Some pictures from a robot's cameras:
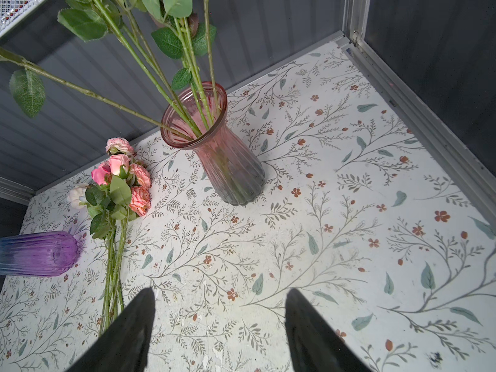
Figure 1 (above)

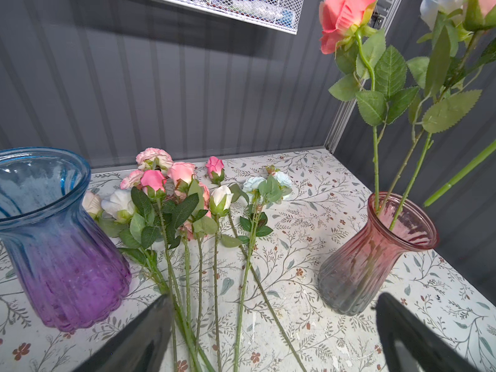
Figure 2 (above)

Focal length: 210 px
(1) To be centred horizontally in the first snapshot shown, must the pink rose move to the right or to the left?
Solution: right
